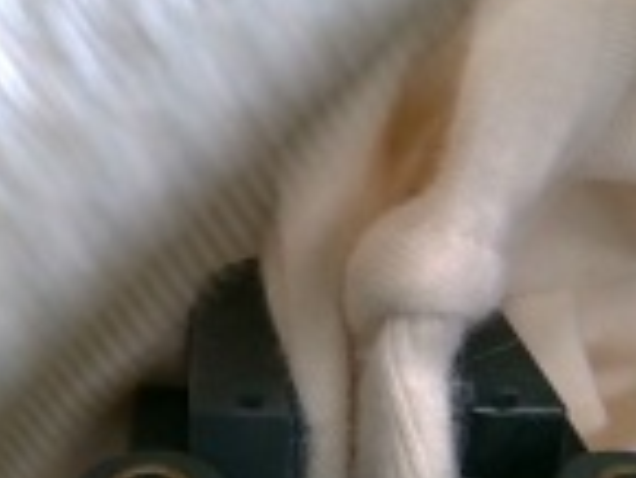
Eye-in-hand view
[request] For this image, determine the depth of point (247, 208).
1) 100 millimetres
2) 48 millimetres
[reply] 1) 100 millimetres
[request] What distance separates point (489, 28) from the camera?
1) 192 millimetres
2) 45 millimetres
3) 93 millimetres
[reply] 3) 93 millimetres
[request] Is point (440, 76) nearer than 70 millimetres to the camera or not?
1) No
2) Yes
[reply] 1) No
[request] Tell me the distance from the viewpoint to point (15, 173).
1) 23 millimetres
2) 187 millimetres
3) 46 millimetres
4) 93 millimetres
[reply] 4) 93 millimetres
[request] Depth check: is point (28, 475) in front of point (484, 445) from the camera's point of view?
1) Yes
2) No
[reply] 2) No
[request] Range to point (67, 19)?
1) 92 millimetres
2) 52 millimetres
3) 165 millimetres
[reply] 1) 92 millimetres
